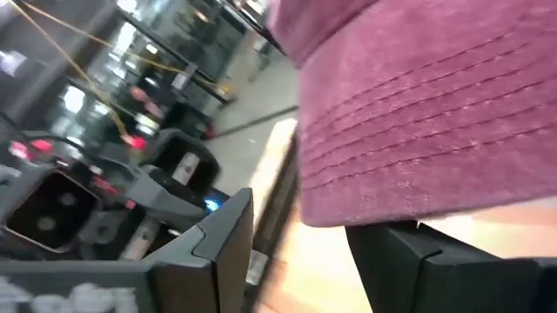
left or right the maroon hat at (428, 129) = right
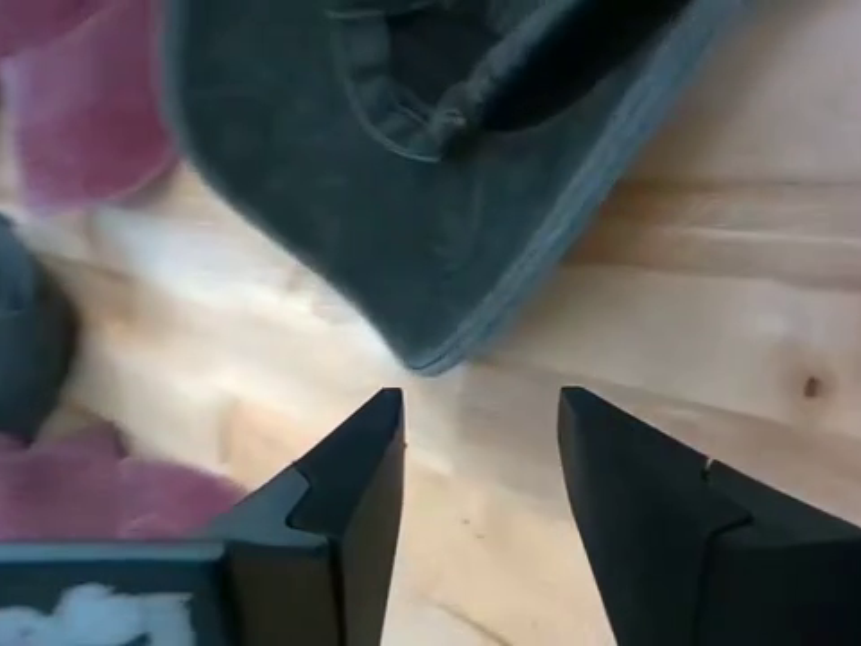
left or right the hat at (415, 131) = left
